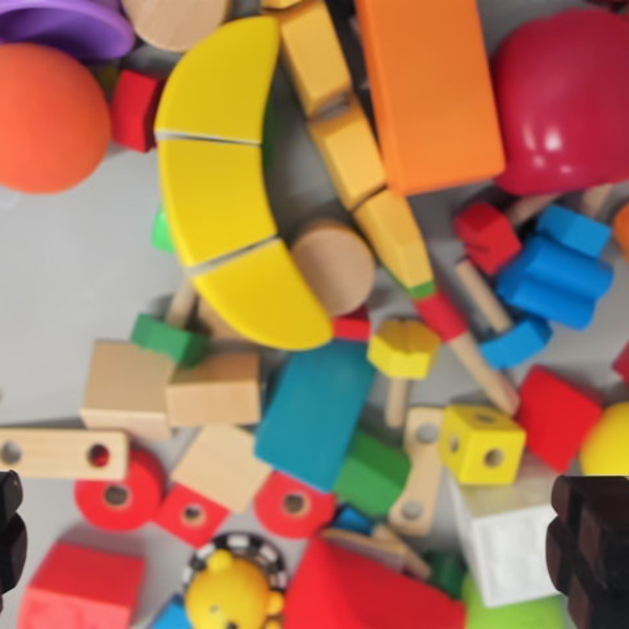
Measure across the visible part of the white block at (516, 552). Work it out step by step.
Physical size ≈ 6.3 cm
Endpoints: (504, 486), (525, 600)
Apparent size = sqrt((525 - 504)^2 + (600 - 486)^2) = 116 px
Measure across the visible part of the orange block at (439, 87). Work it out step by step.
Physical size ≈ 4.8 cm
Endpoints: (372, 99), (489, 79)
Apparent size = sqrt((489 - 372)^2 + (99 - 79)^2) = 119 px
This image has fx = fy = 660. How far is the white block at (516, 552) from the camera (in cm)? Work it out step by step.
Depth = focal length * physical size / apparent size = 660 * 6.3 / 116 = 35.8 cm
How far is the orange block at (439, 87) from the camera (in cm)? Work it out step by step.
Depth = focal length * physical size / apparent size = 660 * 4.8 / 119 = 26.6 cm
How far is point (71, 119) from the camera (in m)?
0.27
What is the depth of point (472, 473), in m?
0.35
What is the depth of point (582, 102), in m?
0.26
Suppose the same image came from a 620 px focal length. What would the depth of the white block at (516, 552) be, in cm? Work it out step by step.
Depth = focal length * physical size / apparent size = 620 * 6.3 / 116 = 33.7 cm
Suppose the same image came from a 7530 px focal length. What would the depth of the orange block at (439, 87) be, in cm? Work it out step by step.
Depth = focal length * physical size / apparent size = 7530 * 4.8 / 119 = 303.7 cm
